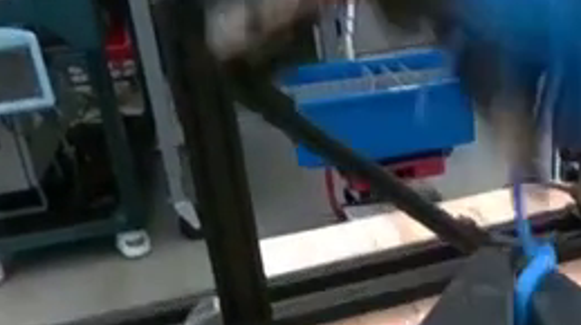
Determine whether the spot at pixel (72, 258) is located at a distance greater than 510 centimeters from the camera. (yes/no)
No.
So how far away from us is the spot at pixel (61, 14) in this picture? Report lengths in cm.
222.0
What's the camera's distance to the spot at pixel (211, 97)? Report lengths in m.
0.545
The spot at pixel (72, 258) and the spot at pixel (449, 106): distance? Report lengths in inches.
52.3
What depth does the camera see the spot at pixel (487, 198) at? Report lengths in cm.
79.6
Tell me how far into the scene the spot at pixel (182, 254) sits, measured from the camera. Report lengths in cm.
242.8
